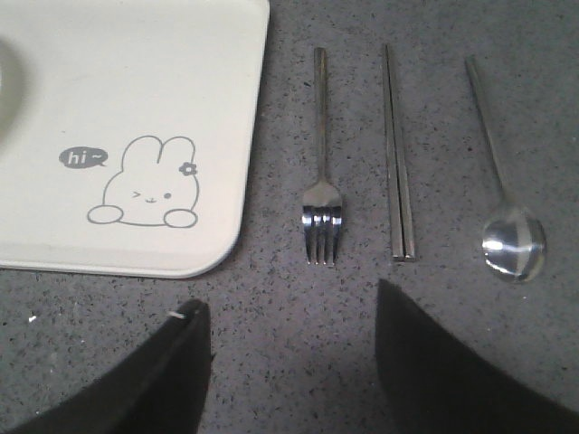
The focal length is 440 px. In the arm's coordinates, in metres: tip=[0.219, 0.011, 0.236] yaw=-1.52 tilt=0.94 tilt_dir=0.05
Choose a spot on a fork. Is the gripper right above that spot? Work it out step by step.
Fork: pixel (322, 199)
Spot straight below the gripper: (300, 410)
Gap right in the picture ≈ 0.017 m
Gap up in the picture ≈ 0.116 m
Picture right, in the arm's axes = (cos(yaw), sin(yaw)) = (cos(-1.52), sin(-1.52)) = (0.051, -0.999)
Picture up, in the arm's axes = (-sin(yaw), cos(yaw)) = (0.999, 0.051)
Move = gap right × picture right + gap up × picture up = 0.017 × (0.051, -0.999) + 0.116 × (0.999, 0.051) = (0.117, -0.011) m
Goal = tip + move = (0.219, 0.011) + (0.117, -0.011) = (0.336, 0.000) m
Length of the move = √(0.117² + (-0.011)²) = 0.118 m
Lined up (within 0.02 m)? 0.118 ≥ 0.02, so no
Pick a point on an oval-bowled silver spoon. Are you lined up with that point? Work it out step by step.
Oval-bowled silver spoon: pixel (513, 235)
Spot straight below the gripper: (300, 410)
Gap right in the picture ≈ 0.131 m
Gap up in the picture ≈ 0.094 m
Picture right, in the arm's axes = (cos(yaw), sin(yaw)) = (cos(-1.52), sin(-1.52)) = (0.051, -0.999)
Picture up, in the arm's axes = (-sin(yaw), cos(yaw)) = (0.999, 0.051)
Move = gap right × picture right + gap up × picture up = 0.131 × (0.051, -0.999) + 0.094 × (0.999, 0.051) = (0.101, -0.126) m
Goal = tip + move = (0.219, 0.011) + (0.101, -0.126) = (0.320, -0.115) m
Length of the move = √(0.101² + (-0.126)²) = 0.161 m
Lined up (within 0.02 m)? 0.161 ≥ 0.02, so no
